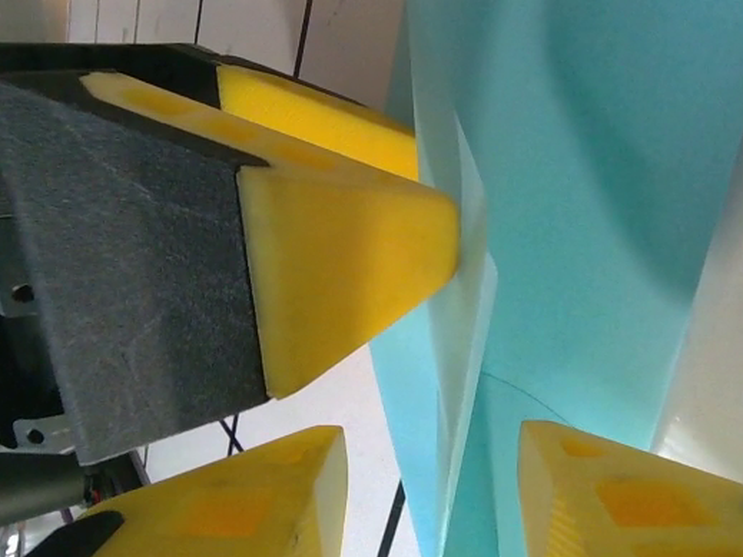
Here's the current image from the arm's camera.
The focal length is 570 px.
The turquoise-blue paper sheet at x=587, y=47 lies to the gripper's right.
The gripper's vertical error to the turquoise-blue paper sheet, expressed in its own frame, is six centimetres up.
The axial distance from the jaws to the turquoise-blue paper sheet is five centimetres.
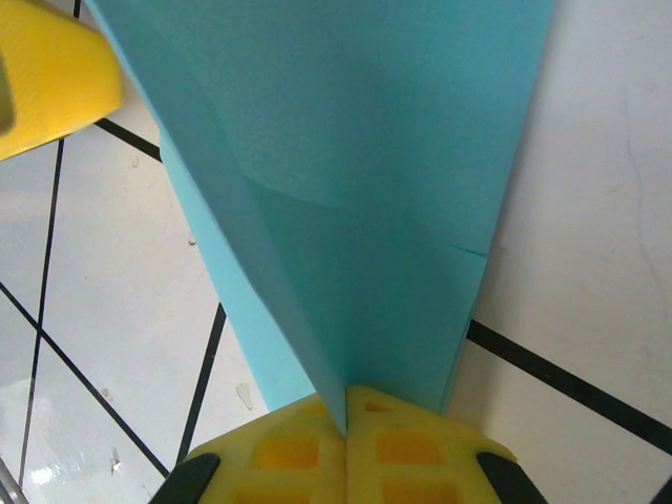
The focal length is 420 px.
The gripper's vertical error to the turquoise-blue paper sheet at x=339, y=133, expressed in its own frame, is six centimetres up.
